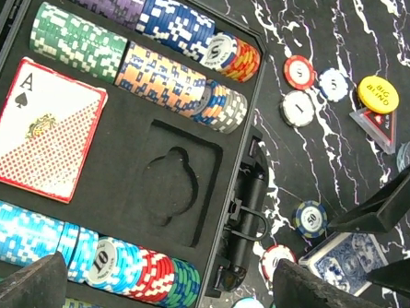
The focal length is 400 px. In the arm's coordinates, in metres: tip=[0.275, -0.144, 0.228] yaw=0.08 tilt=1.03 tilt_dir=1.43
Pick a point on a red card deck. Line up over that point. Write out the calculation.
Red card deck: pixel (44, 129)
Spot straight below the gripper: (96, 261)
Offset right in the picture: about -0.041 m
Offset up in the picture: about 0.095 m
Picture right, in the arm's axes = (cos(yaw), sin(yaw)) = (cos(0.08), sin(0.08)) = (0.997, 0.080)
Picture up, in the arm's axes = (-sin(yaw), cos(yaw)) = (-0.080, 0.997)
Move = offset right * picture right + offset up * picture up = -0.041 * (0.997, 0.080) + 0.095 * (-0.080, 0.997) = (-0.048, 0.091) m
Target = tip + move = (0.275, -0.144) + (-0.048, 0.091) = (0.227, -0.053) m
Distance to move = sqrt((-0.048)^2 + 0.091^2) = 0.103 m
Already lined up (within 0.02 m)? 0.103 >= 0.02, so no
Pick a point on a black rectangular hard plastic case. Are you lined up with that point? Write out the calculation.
Black rectangular hard plastic case: pixel (125, 224)
Spot straight below the gripper: (96, 261)
Offset right in the picture: about 0.024 m
Offset up in the picture: about 0.029 m
Picture right, in the arm's axes = (cos(yaw), sin(yaw)) = (cos(0.08), sin(0.08)) = (0.997, 0.080)
Picture up, in the arm's axes = (-sin(yaw), cos(yaw)) = (-0.080, 0.997)
Move = offset right * picture right + offset up * picture up = 0.024 * (0.997, 0.080) + 0.029 * (-0.080, 0.997) = (0.022, 0.031) m
Target = tip + move = (0.275, -0.144) + (0.022, 0.031) = (0.297, -0.113) m
Distance to move = sqrt(0.022^2 + 0.031^2) = 0.038 m
Lined up (within 0.02 m)? 0.038 >= 0.02, so no
